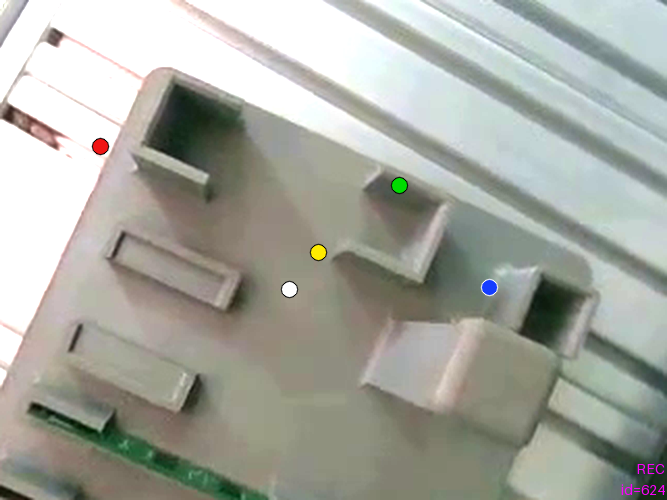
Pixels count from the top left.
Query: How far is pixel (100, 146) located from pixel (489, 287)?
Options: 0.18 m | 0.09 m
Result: 0.18 m
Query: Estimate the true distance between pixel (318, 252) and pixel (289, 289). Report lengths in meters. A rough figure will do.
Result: 0.02 m
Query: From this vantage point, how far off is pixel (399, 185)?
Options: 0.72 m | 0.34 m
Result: 0.34 m
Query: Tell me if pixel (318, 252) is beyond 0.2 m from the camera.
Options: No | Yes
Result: Yes
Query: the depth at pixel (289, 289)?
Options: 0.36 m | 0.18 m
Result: 0.36 m
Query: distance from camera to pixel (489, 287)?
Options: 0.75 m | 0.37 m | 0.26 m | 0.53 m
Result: 0.37 m
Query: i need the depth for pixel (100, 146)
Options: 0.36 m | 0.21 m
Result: 0.36 m
